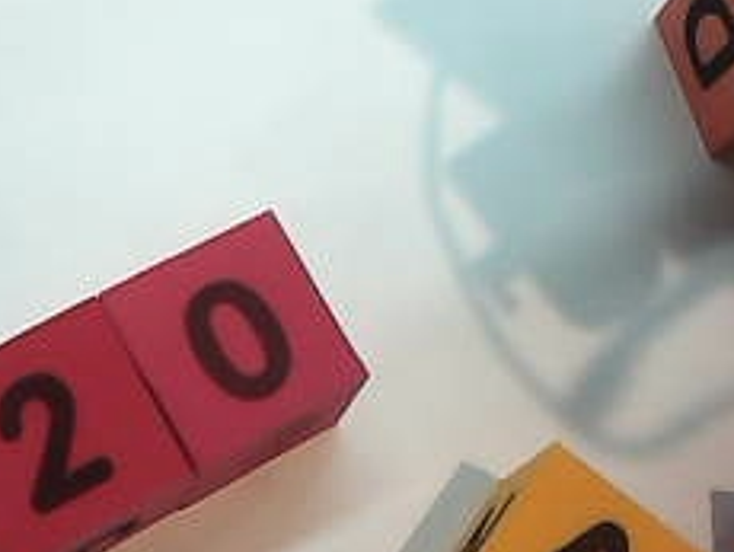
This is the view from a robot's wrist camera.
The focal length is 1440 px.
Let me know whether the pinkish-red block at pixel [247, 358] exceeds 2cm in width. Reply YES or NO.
YES.
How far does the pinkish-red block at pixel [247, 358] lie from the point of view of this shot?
35.9cm.
